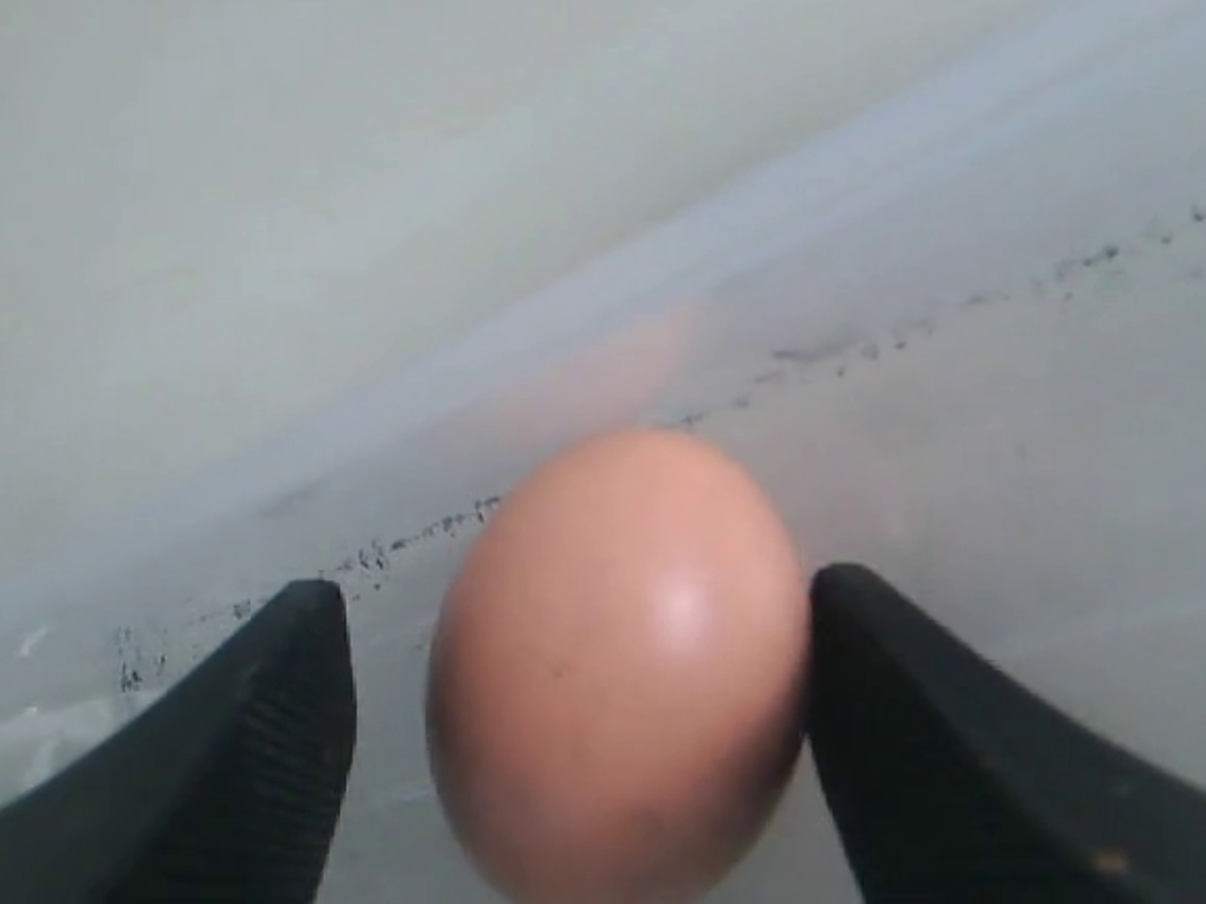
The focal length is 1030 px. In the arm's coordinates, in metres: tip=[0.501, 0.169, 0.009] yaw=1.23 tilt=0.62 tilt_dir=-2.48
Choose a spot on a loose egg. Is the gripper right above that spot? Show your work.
Loose egg: pixel (620, 664)
Spot straight below the gripper: (577, 651)
Gap right in the image ≈ 0.012 m
Gap up in the image ≈ 0.004 m
Image right, in the arm's axes = (cos(yaw), sin(yaw)) = (cos(1.23), sin(1.23)) = (0.334, 0.942)
Image up, in the arm's axes = (-sin(yaw), cos(yaw)) = (-0.942, 0.334)
Move = gap right × image right + gap up × image up = 0.012 × (0.334, 0.942) + 0.004 × (-0.942, 0.334) = (0.000, 0.013) m
Goal = tip + move = (0.501, 0.169) + (0.000, 0.013) = (0.501, 0.182) m
Length of the move = √(0.000² + 0.013²) = 0.013 m
Lined up (within 0.02 m)? 0.013 < 0.02, so yes
